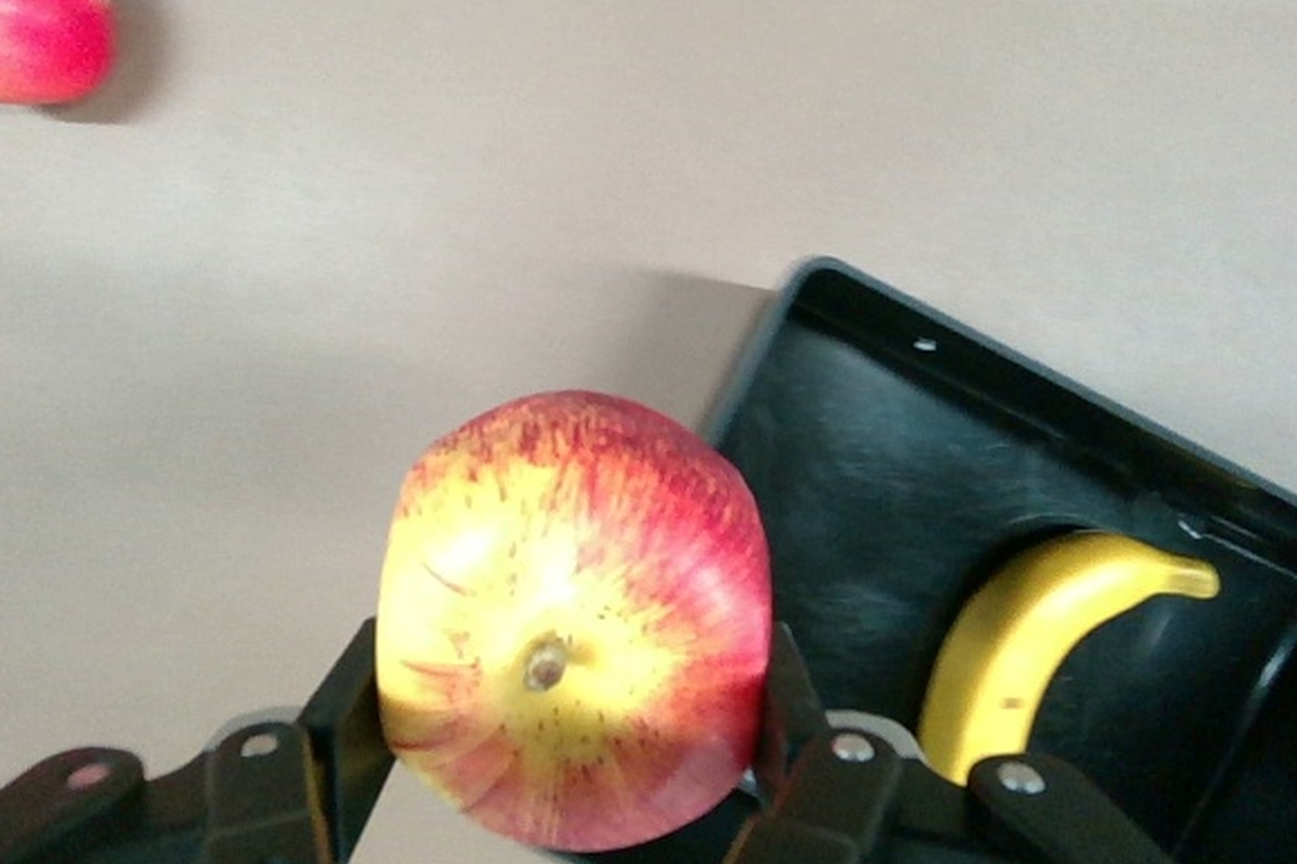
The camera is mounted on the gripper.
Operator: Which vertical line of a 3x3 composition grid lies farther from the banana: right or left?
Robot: left
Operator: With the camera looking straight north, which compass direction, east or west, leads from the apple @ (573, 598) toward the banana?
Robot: east
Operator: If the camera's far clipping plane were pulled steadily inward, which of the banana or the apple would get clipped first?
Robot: the banana
